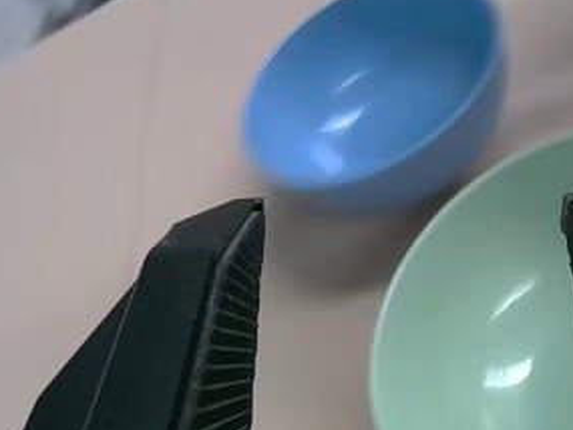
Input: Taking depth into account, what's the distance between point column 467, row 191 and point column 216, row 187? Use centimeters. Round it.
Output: 20 centimeters.
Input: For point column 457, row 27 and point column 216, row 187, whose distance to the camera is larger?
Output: Point column 216, row 187.
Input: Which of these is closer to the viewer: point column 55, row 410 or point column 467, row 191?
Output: Point column 55, row 410.
